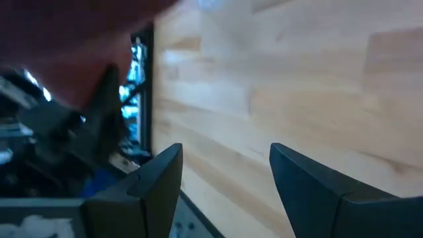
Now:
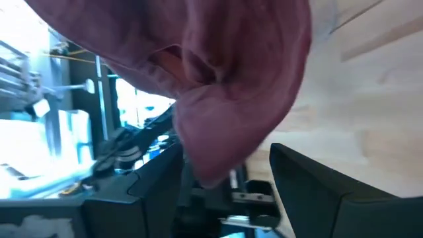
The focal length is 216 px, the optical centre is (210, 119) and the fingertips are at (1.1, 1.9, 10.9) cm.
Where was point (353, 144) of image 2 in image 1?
[242, 101]
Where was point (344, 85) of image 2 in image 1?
[248, 38]
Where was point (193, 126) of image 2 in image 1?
out of view
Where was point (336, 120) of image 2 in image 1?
[233, 75]
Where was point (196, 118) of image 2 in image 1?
out of view
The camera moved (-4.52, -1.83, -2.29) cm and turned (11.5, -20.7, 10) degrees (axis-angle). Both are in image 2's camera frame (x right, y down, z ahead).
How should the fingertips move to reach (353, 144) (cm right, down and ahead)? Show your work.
Same point in image 1: (242, 101)
Lens distortion: small, but the shift is too small to rely on once the turn is undone
Estimated depth ≈ 27.5 cm
Right of the camera ≈ 18.4 cm
Down from the camera ≈ 3.2 cm
Offset = (right, down, depth) - fingertips = (18.4, 3.2, 27.5) - (1.1, 1.9, 10.9) = (17.3, 1.3, 16.6) cm
Would closing now pinch that exact spot? no
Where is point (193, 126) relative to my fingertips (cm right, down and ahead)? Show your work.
Same point in image 1: out of view, so can't triangulate
Estimated depth ≈ 9.8 cm
Right of the camera = (x - centre x) · depth / focal length = (193 - 210) · 9.8 / 216 = -0.8 cm
Down from the camera = (y - centre y) · depth / focal length = (126 - 119) · 9.8 / 216 = 0.3 cm
Offset = (right, down, depth) - fingertips = (-0.8, 0.3, 9.8) - (1.1, 1.9, 10.9) = (-1.9, -1.6, -1.1) cm
Would closing now pinch that exact spot? no
